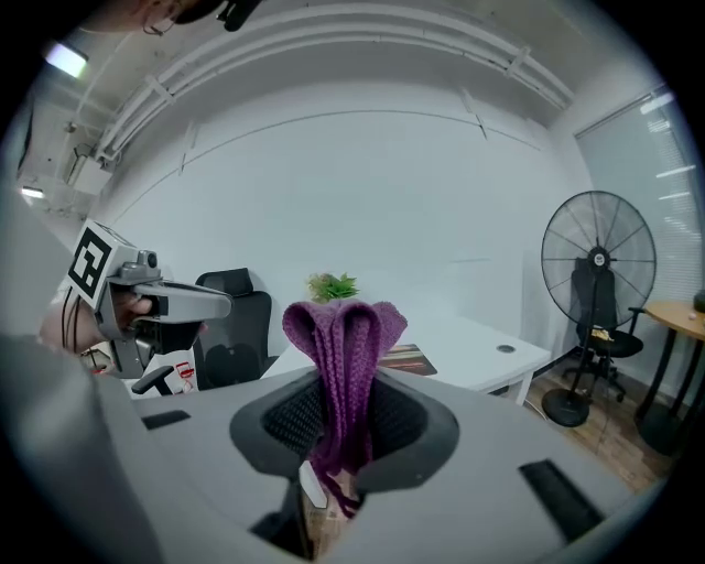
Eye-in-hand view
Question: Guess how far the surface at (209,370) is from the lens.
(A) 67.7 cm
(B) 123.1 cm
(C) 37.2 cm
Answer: A

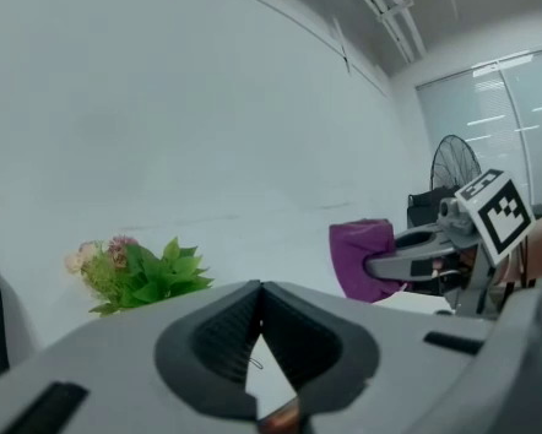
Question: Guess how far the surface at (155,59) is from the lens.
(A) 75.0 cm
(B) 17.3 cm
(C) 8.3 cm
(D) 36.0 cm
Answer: D

